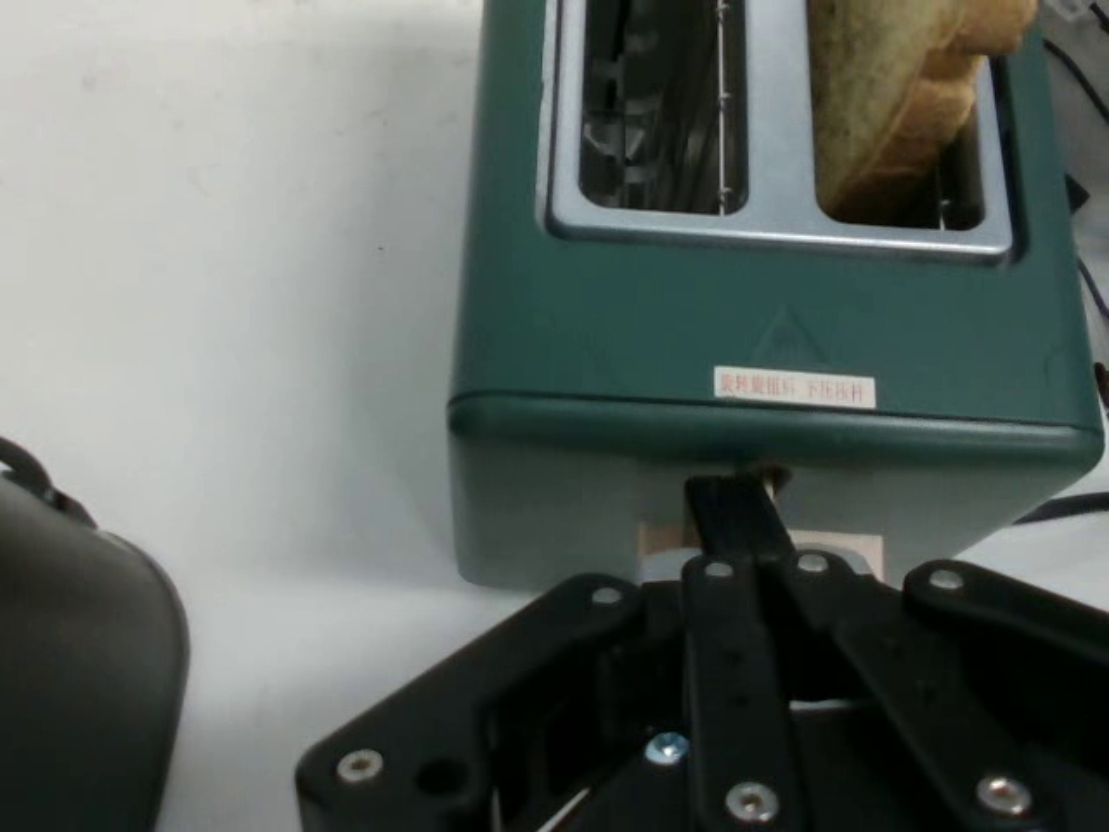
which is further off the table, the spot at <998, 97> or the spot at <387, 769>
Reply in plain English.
It's the spot at <387, 769>.
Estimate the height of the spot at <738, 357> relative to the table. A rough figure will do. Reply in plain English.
Its height is 16 cm.
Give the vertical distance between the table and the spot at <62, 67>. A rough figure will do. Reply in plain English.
It's 0 cm up.
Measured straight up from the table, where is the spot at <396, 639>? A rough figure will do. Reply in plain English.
It's 0 cm up.
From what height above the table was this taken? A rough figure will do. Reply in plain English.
The camera is at 33 cm.
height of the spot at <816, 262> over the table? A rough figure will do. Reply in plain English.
Its height is 16 cm.
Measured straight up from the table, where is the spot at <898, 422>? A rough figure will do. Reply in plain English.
It's 16 cm up.
